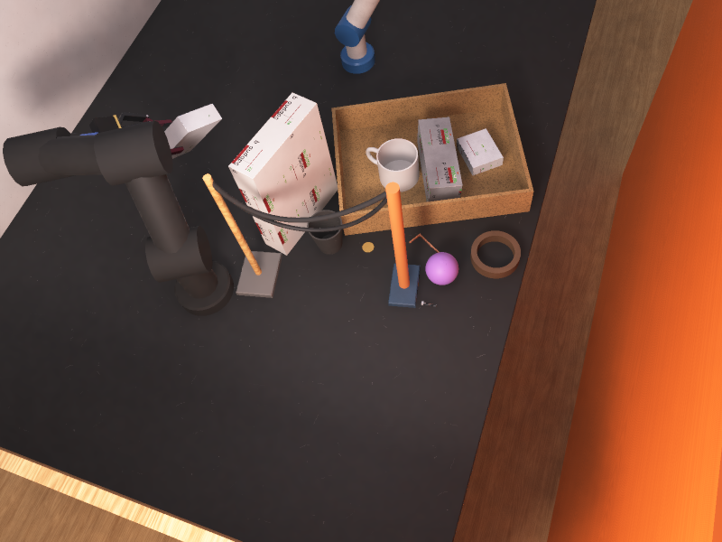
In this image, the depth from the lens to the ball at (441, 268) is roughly 1.26 metres.
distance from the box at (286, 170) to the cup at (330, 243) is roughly 0.19 metres
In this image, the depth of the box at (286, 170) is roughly 1.23 metres.
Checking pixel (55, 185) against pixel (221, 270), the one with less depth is pixel (221, 270).
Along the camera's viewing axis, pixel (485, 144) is 1.43 metres out.
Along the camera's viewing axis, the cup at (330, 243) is 1.33 metres out.
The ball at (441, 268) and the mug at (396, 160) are 0.33 metres apart.
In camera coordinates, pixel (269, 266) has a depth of 1.37 metres.
